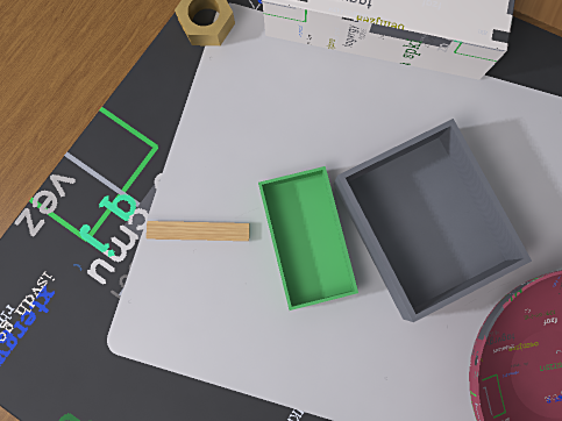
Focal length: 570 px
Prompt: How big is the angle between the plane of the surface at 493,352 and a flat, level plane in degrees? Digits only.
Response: 34

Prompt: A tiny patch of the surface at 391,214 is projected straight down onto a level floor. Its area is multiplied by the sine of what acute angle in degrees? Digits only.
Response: 90

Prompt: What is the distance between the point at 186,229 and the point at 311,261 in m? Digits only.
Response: 0.10

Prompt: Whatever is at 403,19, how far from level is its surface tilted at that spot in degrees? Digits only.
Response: 0

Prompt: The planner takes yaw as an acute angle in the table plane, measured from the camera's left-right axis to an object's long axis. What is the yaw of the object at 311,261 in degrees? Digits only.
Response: 76

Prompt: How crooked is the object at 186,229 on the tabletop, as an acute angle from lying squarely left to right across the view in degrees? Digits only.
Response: 1

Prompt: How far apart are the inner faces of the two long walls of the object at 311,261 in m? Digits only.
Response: 0.05

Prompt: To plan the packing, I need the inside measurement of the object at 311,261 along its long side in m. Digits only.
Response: 0.09

